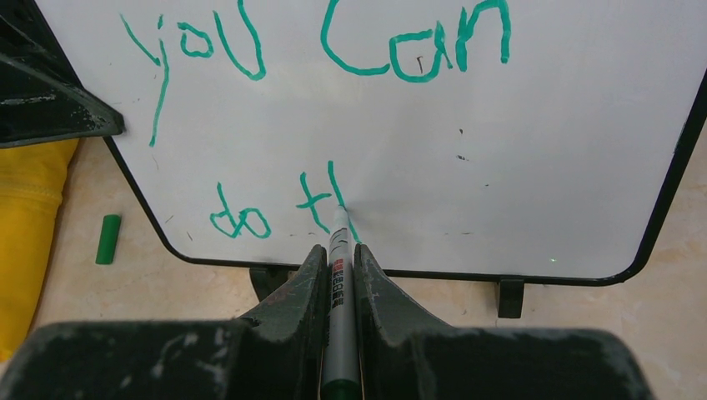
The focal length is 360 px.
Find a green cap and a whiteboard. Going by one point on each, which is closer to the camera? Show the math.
Green cap: at (111, 220), depth ~ 30.7 cm
Whiteboard: at (472, 117), depth ~ 16.3 cm
Compare the depths: 16.3 < 30.7
Closer: whiteboard
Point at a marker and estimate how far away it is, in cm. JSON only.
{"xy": [342, 372], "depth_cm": 8.0}
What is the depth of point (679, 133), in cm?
14.8
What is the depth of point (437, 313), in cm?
24.1
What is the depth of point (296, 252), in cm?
24.1
